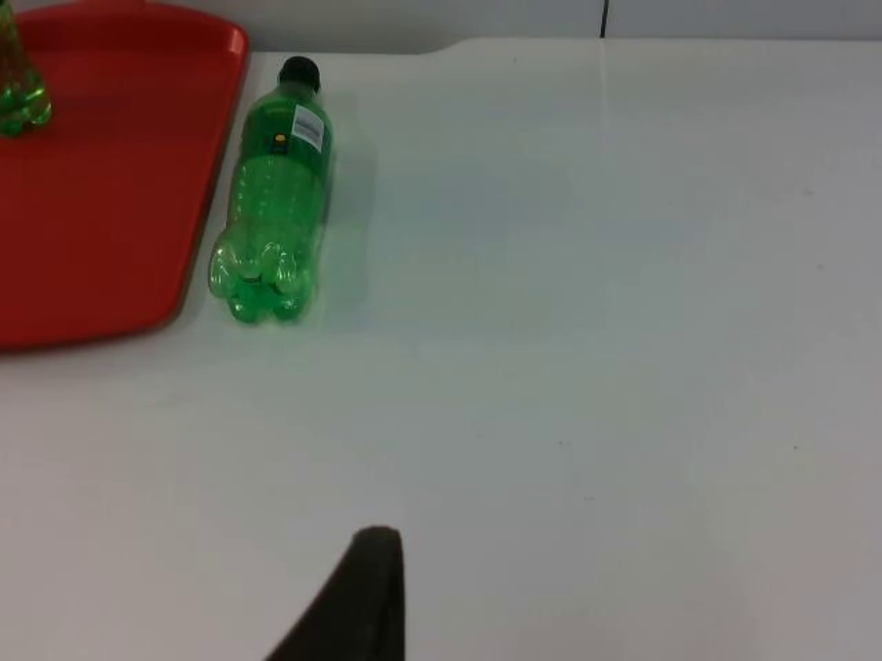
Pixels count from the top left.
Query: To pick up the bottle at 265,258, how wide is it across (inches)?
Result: Best guess: 2.3in.
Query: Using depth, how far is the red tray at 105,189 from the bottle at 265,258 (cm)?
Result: Just about 18.5cm.
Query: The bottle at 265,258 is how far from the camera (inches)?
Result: About 19.3in.
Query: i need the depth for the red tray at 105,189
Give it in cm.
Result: Approximately 59.9cm.
